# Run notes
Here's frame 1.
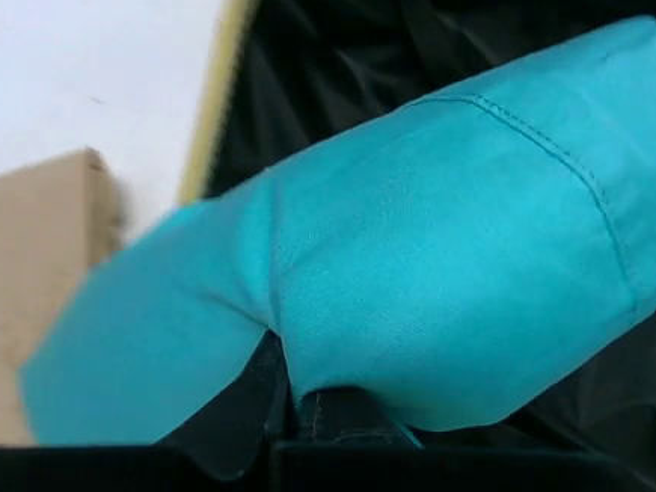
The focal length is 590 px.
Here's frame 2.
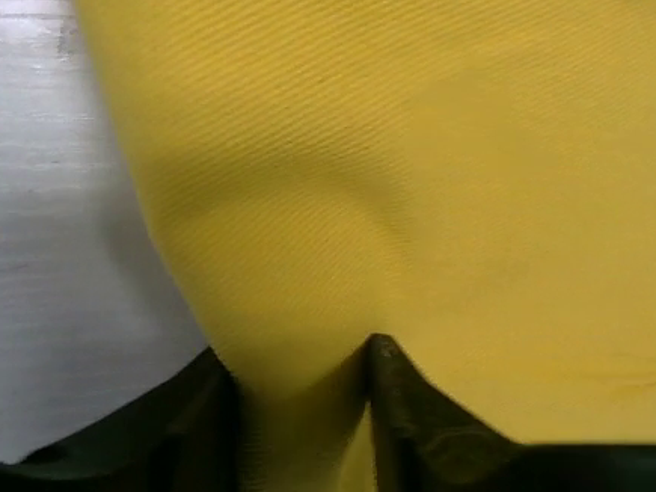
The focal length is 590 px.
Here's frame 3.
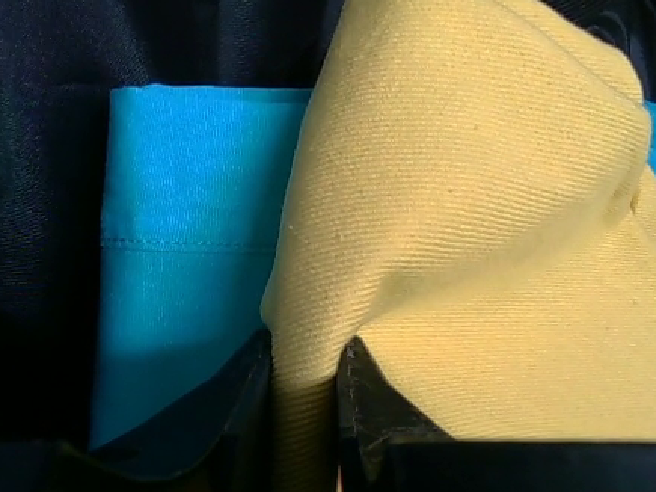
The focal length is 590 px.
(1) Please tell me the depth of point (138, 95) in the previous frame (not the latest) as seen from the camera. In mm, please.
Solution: 115 mm
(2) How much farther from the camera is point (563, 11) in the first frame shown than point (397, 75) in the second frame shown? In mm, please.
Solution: 286 mm
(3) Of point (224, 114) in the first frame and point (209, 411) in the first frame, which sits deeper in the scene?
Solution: Point (224, 114) in the first frame
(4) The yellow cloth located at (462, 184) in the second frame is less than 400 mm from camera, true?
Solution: Yes
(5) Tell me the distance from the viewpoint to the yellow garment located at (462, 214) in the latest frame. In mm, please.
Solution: 141 mm
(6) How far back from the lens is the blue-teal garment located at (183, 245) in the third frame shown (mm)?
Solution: 149 mm
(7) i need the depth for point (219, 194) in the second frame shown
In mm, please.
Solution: 118 mm
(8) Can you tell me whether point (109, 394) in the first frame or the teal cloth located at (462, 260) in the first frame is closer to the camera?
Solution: The teal cloth located at (462, 260) in the first frame
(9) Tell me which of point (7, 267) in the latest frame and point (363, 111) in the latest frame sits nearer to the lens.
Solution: Point (363, 111) in the latest frame
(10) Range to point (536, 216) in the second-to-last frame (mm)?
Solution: 154 mm
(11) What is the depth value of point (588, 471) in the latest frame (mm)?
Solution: 33 mm
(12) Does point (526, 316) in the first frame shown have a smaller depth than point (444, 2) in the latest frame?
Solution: Yes
